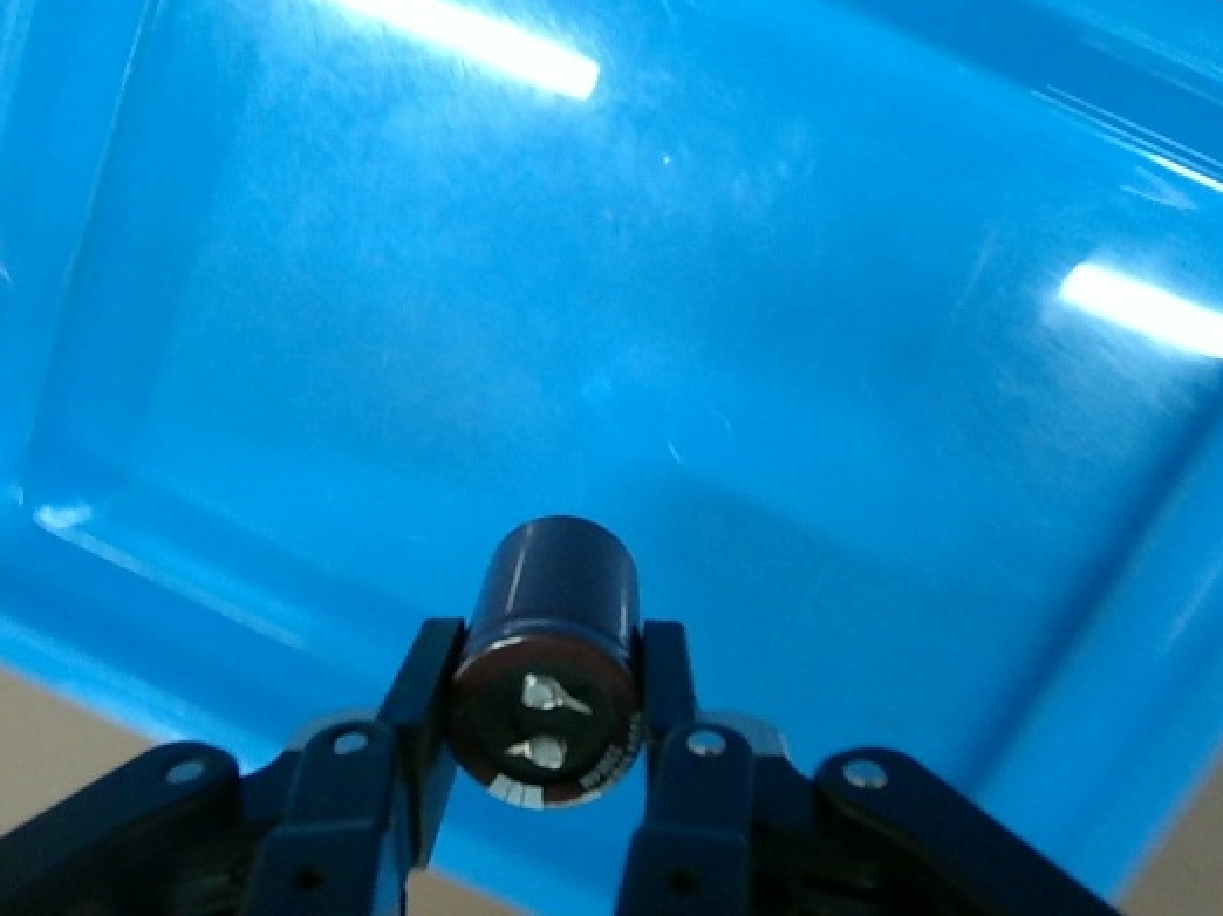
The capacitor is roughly 0.027 meters across.
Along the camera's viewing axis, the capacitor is 0.135 meters out.
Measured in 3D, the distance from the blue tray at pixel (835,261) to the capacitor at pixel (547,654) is 0.131 meters.
